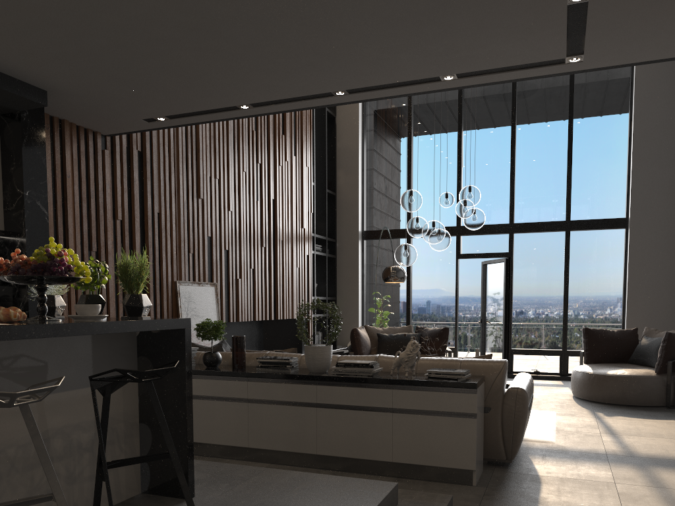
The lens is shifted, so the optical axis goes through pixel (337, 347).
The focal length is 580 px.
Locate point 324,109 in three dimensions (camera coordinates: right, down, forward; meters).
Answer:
(-0.22, -4.00, 9.73)

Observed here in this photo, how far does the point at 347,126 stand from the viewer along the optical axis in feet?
33.2

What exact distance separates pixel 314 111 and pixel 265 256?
126 inches

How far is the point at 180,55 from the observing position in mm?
3318

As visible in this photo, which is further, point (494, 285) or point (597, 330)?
point (494, 285)

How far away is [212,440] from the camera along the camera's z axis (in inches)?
180

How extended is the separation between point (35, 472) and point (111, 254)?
297 centimetres

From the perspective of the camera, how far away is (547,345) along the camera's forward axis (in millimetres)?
9426

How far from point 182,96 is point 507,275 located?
269 inches

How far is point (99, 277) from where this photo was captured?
2866 mm

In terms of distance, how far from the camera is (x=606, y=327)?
29.8ft

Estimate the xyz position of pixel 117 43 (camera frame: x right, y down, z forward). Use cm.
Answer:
(-121, -166, 316)

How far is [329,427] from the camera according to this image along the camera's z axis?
13.8 feet

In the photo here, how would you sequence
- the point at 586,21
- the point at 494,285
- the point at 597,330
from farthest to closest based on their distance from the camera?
the point at 494,285, the point at 597,330, the point at 586,21

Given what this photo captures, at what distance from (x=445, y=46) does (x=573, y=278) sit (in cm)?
681

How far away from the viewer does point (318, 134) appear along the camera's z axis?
32.1 feet

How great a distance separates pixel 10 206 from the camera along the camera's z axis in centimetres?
406

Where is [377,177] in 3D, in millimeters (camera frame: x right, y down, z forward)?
(709, -3011, 10255)

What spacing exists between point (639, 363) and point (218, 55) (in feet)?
21.2

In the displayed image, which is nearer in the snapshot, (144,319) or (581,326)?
(144,319)

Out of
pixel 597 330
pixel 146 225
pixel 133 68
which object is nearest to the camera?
pixel 133 68

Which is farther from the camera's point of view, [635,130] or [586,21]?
[635,130]

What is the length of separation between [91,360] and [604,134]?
28.9ft
